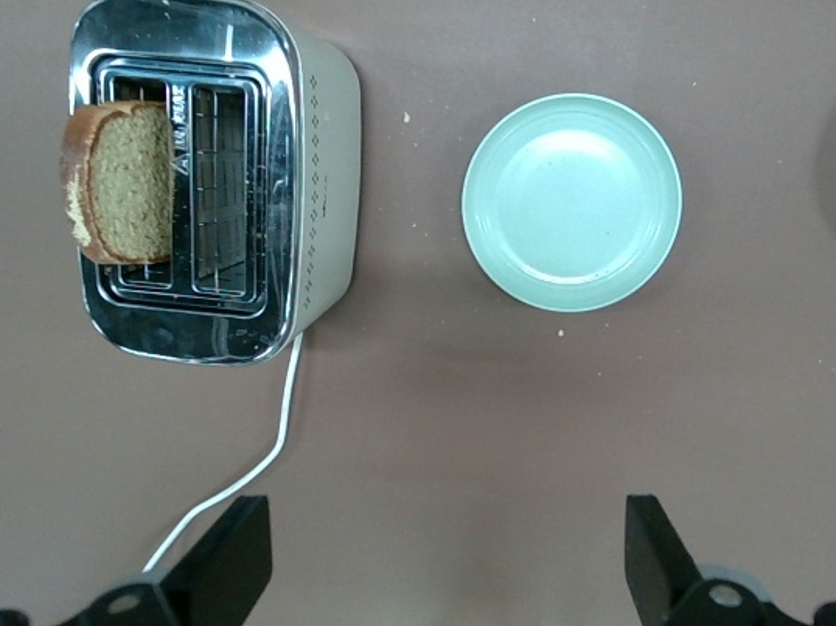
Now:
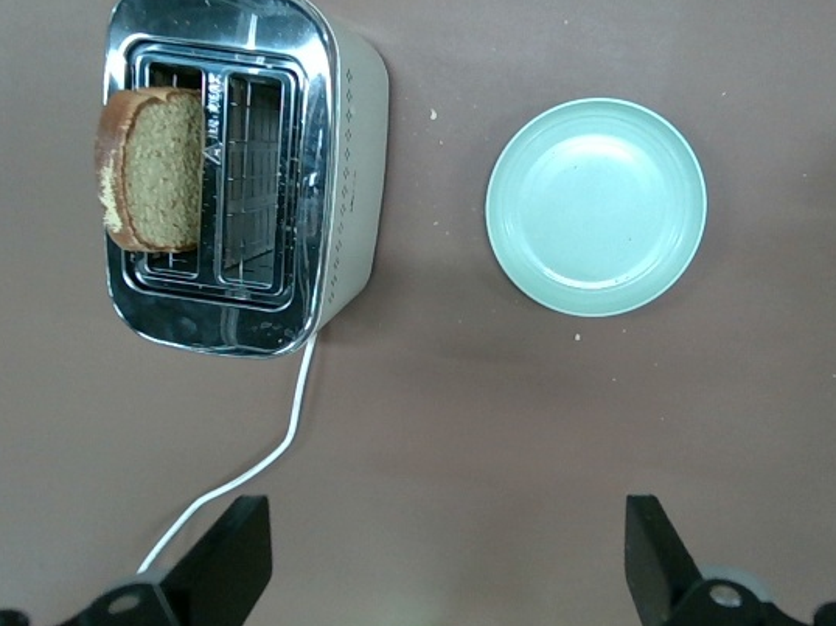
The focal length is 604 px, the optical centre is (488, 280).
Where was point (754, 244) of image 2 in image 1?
[732, 233]
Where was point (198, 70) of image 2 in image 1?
[162, 83]
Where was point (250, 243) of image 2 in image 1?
[226, 251]
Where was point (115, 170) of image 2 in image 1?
[81, 184]
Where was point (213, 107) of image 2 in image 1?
[178, 119]
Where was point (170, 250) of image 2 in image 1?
[143, 262]
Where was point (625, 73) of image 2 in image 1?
[595, 68]
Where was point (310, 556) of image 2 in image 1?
[305, 562]
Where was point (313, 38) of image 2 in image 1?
[273, 46]
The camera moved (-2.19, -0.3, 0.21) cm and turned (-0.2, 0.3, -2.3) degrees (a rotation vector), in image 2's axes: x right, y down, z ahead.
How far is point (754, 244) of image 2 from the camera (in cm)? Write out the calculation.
Same point in image 1: (732, 233)
Lens distortion: small
With the camera's turn undone = (732, 233) rotated by (0.2, -0.3, 2.3) degrees = (730, 241)
Parallax in x = 730 - 754 = -24 px
Pixels from centre = 730 - 488 = 242 px
Depth = (focal length * move right - pixels from centre * move ahead) / parallax = (604 * (-2.19) - 242 * 0.21) / (-24) = (-1322.76 - 50.82) / (-24) = -1373.58 / (-24) = 57.2 cm
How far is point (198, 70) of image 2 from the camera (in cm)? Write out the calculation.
Same point in image 1: (162, 83)
Lens distortion: small
With the camera's turn undone = (162, 83) rotated by (0.2, -0.3, 2.3) degrees = (166, 67)
Parallax in x = 166 - 198 = -32 px
Pixels from centre = 166 - 488 = -322 px
Depth = (focal length * move right - pixels from centre * move ahead) / parallax = (604 * (-2.19) - (-322) * 0.21) / (-32) = (-1322.76 - (-67.62)) / (-32) = -1255.14 / (-32) = 39.2 cm
